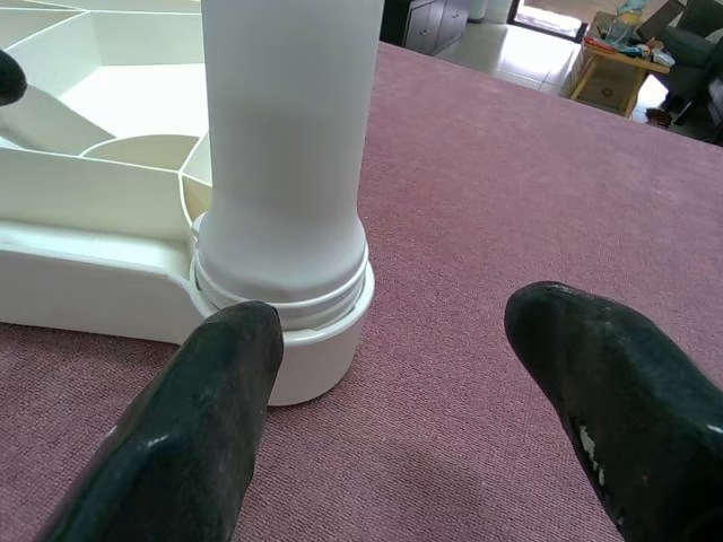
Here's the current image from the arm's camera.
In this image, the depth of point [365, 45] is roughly 10.1 centimeters.
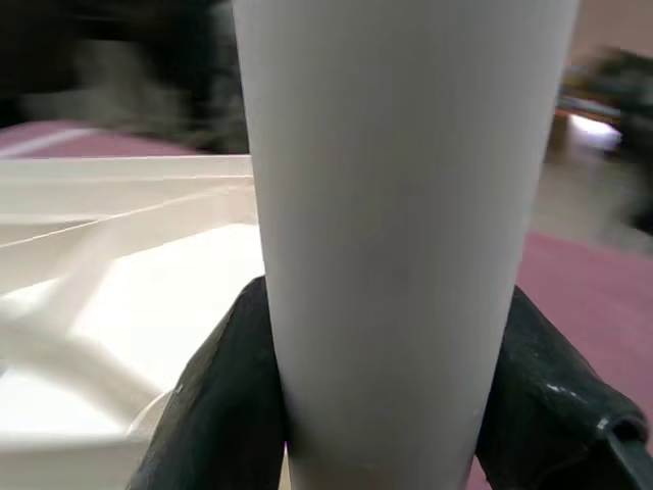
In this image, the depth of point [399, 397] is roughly 5.6 centimeters.
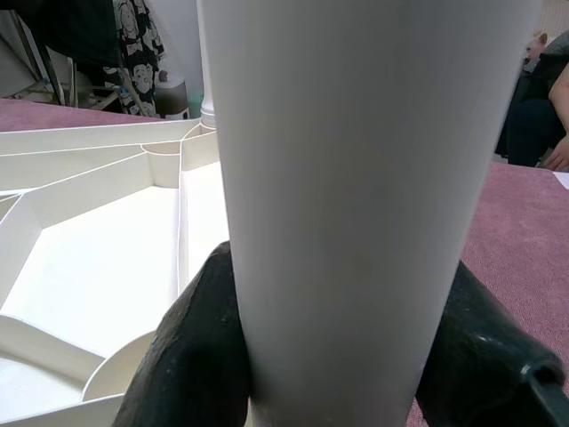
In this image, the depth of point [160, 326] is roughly 6.2 centimeters.
